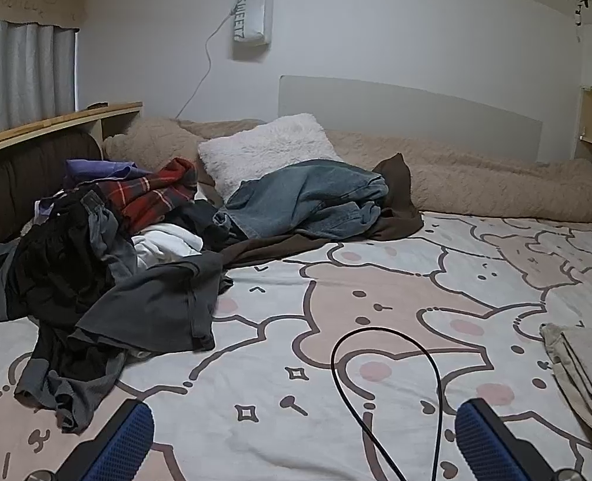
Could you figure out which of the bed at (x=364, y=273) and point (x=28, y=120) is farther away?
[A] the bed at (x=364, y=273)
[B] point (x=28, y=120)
[B] point (x=28, y=120)
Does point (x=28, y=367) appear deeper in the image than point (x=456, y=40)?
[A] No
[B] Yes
[A] No
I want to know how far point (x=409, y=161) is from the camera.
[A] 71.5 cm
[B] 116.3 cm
[B] 116.3 cm
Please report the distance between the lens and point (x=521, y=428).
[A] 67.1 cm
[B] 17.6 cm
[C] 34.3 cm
[C] 34.3 cm
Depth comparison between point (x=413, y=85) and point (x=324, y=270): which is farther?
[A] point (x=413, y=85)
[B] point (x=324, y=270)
[A] point (x=413, y=85)
